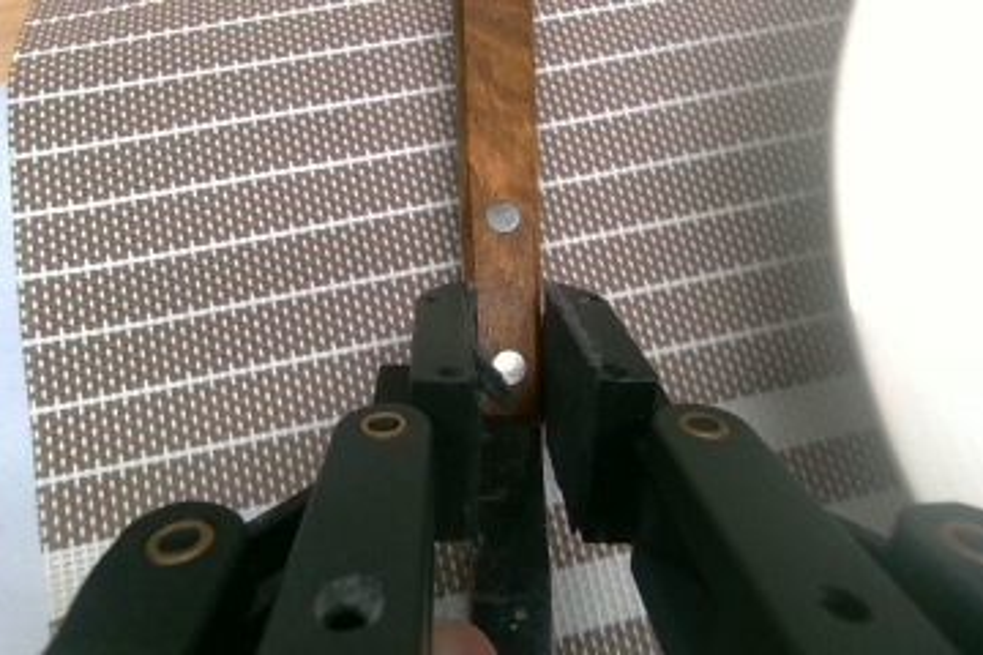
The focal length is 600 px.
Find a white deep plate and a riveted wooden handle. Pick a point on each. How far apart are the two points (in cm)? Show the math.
White deep plate: at (929, 113), depth ≈ 9.8 cm
Riveted wooden handle: at (511, 246), depth ≈ 9.7 cm
Gap across the image ≈ 7.3 cm
Depth gap = 9.8 - 9.7 = 0.1 cm
Total distance = √(gap across the image² + depth gap²) = √(7.3² + 0.1²) = 7.3 cm
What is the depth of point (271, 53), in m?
0.129
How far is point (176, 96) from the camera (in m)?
0.125
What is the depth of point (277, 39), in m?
0.129
